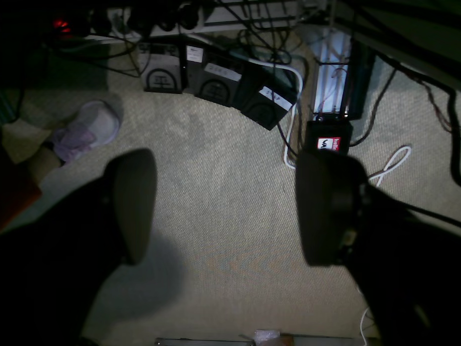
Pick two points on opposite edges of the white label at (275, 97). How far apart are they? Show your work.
Physical size ≈ 8.1 cm
Edge pixels: (262, 89), (290, 107)
Size in pixels = √((290 − 262)² + (107 − 89)²) = 33 px
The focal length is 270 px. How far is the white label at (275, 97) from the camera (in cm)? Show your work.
Distance from the camera = focal length × physical size / size in pixels = 270 × 8.1 / 33 = 66.3 cm
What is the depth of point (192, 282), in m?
1.115
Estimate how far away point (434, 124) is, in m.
0.700
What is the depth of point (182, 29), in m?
0.498
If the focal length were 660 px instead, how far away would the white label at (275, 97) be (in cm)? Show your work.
Distance from the camera = focal length × physical size / size in pixels = 660 × 8.1 / 33 = 162.0 cm
